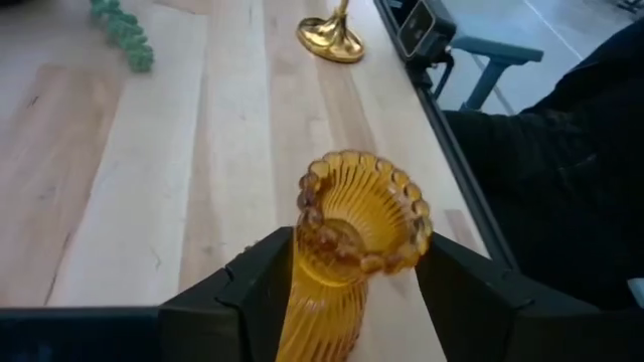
How far must the arm move sideways so the gripper is aligned with the brass candle stick holder at x=325, y=35, in centimeters?
=> 1.1 cm left.
Which direction along each gripper axis, and how far, to get the fingertips on the amber, in centimeters?
=> 0.3 cm right, 0.5 cm up, 0.2 cm back.
on the wrist cam picture how far up or down is the brass candle stick holder at x=325, y=35 from where the fingers aim
(A) 8.5 cm down
(B) 8.5 cm up
=> (B) 8.5 cm up
What is the forward (approach-axis) distance from the jaw tips to the brass candle stick holder at x=325, y=35?
(A) 45.3 cm
(B) 9.7 cm
(C) 16.2 cm
(D) 27.0 cm
=> (D) 27.0 cm
